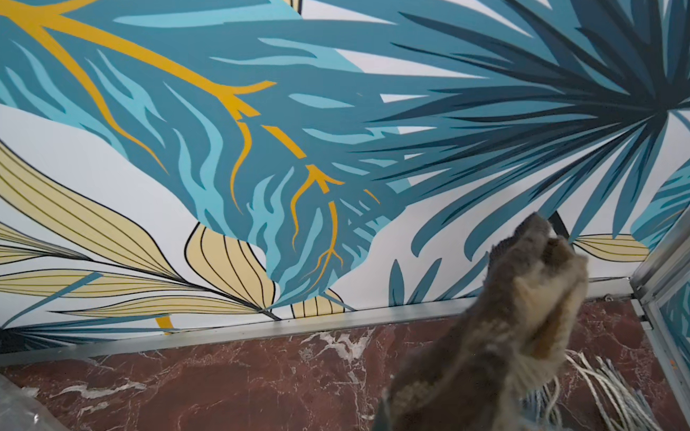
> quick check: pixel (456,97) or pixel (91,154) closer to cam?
Pixel (456,97).
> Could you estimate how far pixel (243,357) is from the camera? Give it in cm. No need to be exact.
About 51 cm.
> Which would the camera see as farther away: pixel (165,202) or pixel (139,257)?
Pixel (139,257).
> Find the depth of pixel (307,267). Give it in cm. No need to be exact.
About 44 cm.
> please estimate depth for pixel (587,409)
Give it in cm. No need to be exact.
About 37 cm.
